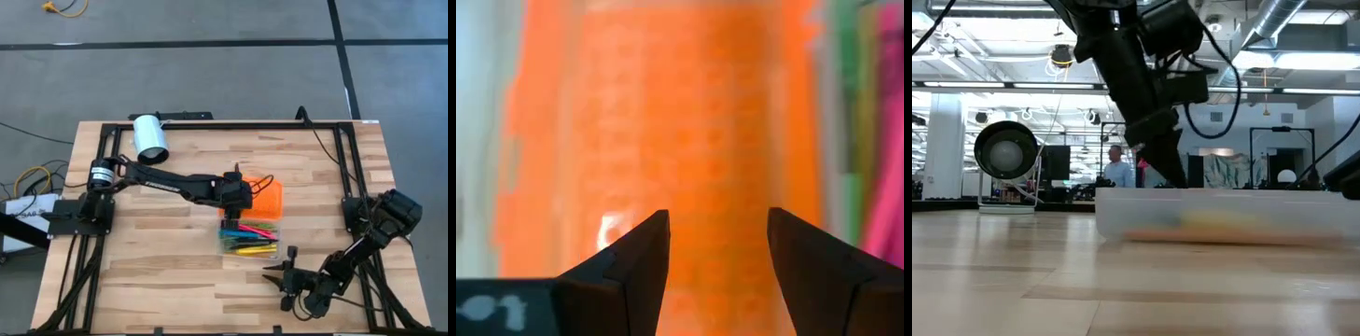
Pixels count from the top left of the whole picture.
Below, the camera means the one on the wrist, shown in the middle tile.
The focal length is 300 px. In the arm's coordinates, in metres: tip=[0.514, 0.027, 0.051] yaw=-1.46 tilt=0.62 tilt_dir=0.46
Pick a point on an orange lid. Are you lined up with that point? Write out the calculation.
Orange lid: pixel (701, 186)
Going straight down, the gripper lands at: (734, 228)
Offset right in the picture ≈ -0.017 m
Offset up in the picture ≈ 0.022 m
Picture right, in the arm's axes = (cos(yaw), sin(yaw)) = (cos(-1.46), sin(-1.46)) = (0.111, -0.994)
Picture up, in the arm's axes = (-sin(yaw), cos(yaw)) = (0.994, 0.111)
Move = offset right · picture right + offset up · picture up = -0.017 · (0.111, -0.994) + 0.022 · (0.994, 0.111) = (0.020, 0.019) m
Goal = tip + move = (0.514, 0.027) + (0.020, 0.019) = (0.534, 0.046) m
Length of the move = √(0.020² + 0.019²) = 0.028 m
Lined up (within 0.02 m)? 0.028 ≥ 0.02, so no
